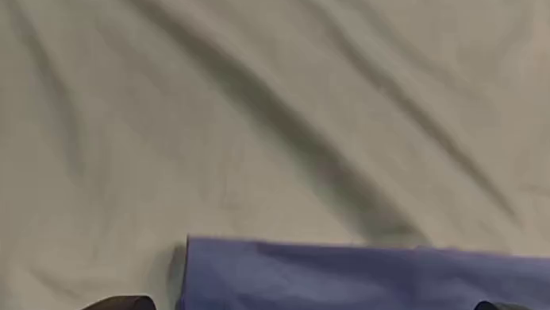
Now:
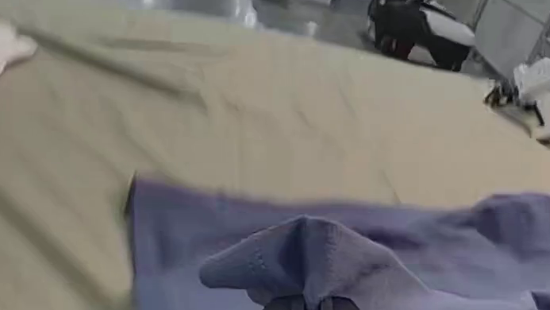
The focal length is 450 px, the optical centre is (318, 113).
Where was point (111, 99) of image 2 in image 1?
out of view
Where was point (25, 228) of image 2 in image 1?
[180, 30]
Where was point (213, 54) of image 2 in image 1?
out of view
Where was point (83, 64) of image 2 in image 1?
out of view
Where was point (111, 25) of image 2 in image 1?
out of view
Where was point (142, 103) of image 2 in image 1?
out of view
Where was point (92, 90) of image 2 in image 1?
out of view
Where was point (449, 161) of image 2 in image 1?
out of view
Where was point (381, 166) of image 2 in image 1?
out of view
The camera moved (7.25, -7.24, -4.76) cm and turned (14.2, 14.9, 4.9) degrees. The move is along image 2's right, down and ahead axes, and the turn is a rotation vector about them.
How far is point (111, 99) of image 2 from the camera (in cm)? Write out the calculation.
Match in image 1: out of view, so can't triangulate
Estimated depth ≈ 54.5 cm
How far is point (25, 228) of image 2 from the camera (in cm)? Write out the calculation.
Match in image 1: (180, 30)
Lens distortion: too large to triangulate
Estimated depth ≈ 32.5 cm
